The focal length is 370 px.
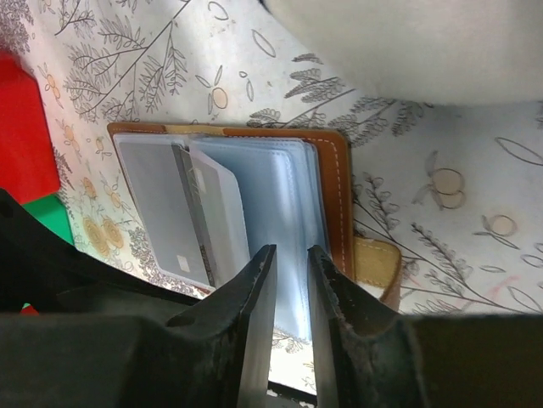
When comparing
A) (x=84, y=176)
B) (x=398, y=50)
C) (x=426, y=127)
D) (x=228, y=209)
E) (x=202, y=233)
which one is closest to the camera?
(x=398, y=50)

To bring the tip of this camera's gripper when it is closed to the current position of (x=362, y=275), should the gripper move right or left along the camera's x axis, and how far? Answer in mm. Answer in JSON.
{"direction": "right", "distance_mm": 28}

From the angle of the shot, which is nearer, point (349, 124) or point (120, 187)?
point (349, 124)

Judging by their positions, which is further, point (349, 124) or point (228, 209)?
point (228, 209)

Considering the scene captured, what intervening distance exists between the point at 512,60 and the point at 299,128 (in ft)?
0.254

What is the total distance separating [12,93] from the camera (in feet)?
0.881

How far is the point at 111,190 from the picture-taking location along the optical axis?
27.1 cm

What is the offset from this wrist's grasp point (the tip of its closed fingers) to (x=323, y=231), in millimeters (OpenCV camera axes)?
(12, -9, -7)

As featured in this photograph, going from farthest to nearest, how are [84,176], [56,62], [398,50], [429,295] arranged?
[84,176]
[56,62]
[429,295]
[398,50]

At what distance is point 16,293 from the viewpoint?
0.162 meters

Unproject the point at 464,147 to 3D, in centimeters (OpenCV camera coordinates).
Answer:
(5.6, -1.6, 10.3)

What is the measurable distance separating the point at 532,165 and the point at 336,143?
0.193 feet

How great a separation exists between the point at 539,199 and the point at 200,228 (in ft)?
0.491

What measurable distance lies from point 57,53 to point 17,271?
15.3 centimetres

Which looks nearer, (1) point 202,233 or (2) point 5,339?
(2) point 5,339

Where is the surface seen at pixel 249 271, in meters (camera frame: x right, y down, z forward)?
(-0.007, 0.020, 0.111)

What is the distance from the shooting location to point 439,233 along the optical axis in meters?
0.118

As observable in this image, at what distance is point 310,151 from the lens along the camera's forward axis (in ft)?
0.430

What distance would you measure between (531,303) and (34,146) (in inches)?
13.28

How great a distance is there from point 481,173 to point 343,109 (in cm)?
4.8

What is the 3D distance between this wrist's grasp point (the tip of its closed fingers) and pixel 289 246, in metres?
0.006

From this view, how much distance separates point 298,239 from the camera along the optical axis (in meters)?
0.149

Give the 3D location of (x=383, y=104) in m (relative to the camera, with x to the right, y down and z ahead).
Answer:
(0.035, -0.031, 0.114)

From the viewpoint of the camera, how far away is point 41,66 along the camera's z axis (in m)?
0.262

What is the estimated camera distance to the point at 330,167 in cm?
13.1

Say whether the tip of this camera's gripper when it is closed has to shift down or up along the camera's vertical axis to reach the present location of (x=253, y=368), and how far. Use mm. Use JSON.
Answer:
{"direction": "down", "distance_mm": 17}

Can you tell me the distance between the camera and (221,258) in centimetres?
19.5
